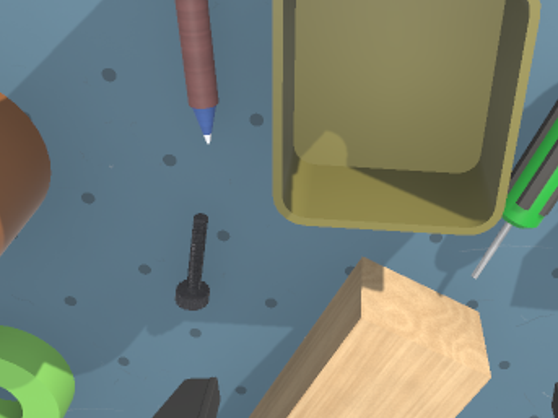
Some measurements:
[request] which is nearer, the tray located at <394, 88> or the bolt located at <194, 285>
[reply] The tray is closer.
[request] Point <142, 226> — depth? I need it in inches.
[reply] That's 12.2 in.
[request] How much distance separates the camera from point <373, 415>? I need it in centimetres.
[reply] 29.9 cm, roughly.
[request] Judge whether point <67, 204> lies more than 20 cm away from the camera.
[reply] Yes.
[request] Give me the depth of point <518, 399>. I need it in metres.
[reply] It's about 0.340 m away.
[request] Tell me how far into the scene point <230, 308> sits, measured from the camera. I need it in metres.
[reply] That's 0.329 m.
